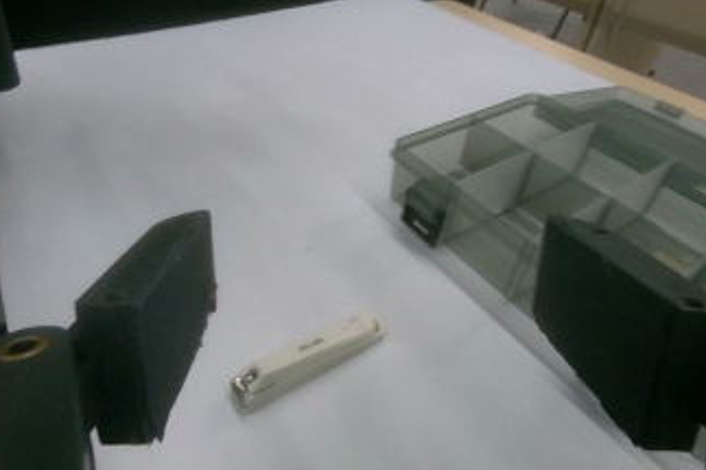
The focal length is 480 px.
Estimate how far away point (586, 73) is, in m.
0.456
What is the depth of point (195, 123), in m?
0.355
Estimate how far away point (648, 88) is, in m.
0.476
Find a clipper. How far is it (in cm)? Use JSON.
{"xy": [307, 359], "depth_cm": 19.9}
